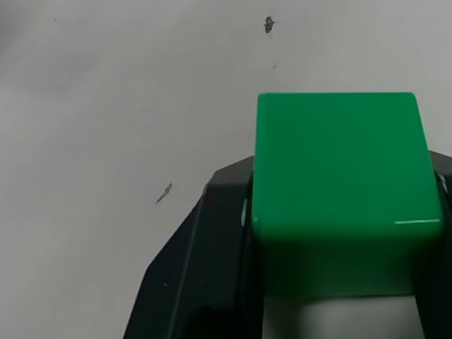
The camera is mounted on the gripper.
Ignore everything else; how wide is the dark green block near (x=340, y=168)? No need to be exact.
Roughly 0.03 m.
